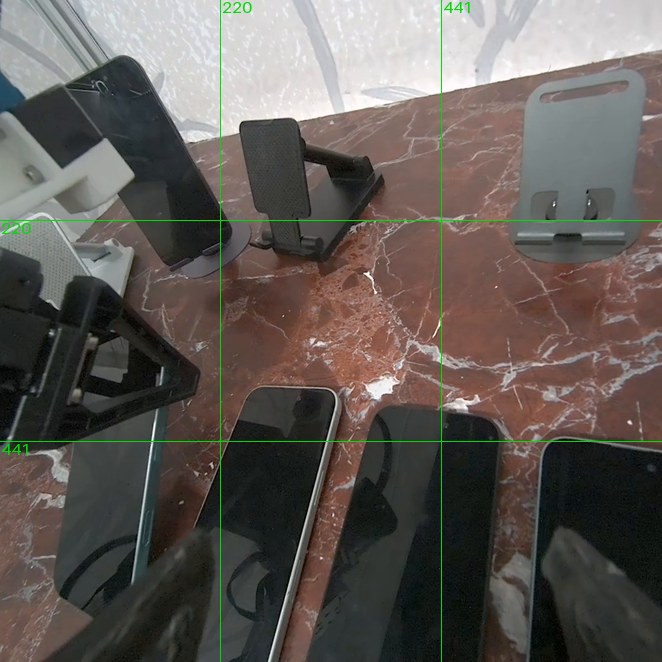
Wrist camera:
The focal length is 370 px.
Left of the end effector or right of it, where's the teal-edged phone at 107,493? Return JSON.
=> {"result": "left"}
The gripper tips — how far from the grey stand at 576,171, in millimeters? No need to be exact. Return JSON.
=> {"result_mm": 213}
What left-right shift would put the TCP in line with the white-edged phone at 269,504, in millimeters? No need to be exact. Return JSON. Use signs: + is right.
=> {"right_mm": -57}
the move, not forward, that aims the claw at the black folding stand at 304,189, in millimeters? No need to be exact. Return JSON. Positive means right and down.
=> {"right_mm": -52, "down_mm": -51}
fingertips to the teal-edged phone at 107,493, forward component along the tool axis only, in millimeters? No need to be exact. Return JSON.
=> {"result_mm": 91}
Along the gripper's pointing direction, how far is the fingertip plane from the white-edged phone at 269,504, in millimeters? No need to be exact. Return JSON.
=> {"result_mm": 84}
